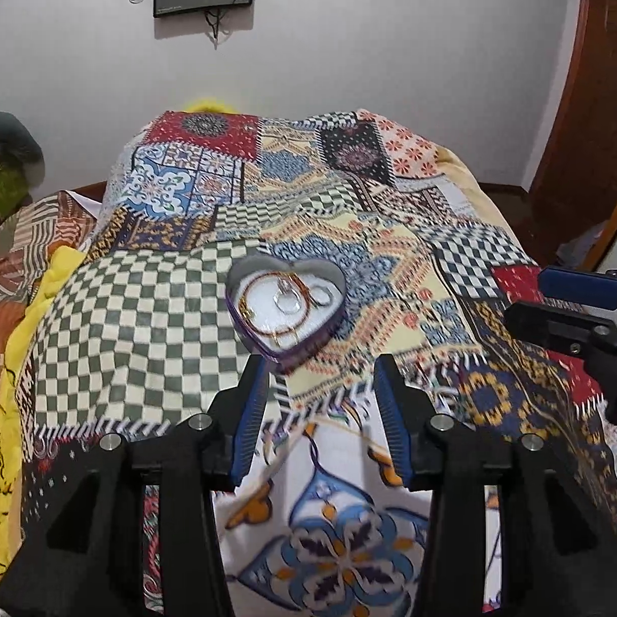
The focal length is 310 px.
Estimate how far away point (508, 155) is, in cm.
167.8
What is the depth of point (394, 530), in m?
0.121
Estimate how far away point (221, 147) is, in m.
0.548
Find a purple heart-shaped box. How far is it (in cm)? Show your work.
Position in the image: (286, 359)
Endpoints: (227, 308), (341, 319)
Apparent size = sqrt((341 - 227)^2 + (319 - 308)^2) = 115 px
Real size: about 8.9 cm
Distance = focal length * real size / apparent size = 310 * 8.9 / 115 = 24.0 cm
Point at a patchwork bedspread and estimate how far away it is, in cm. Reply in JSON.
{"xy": [137, 346], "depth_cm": 21.8}
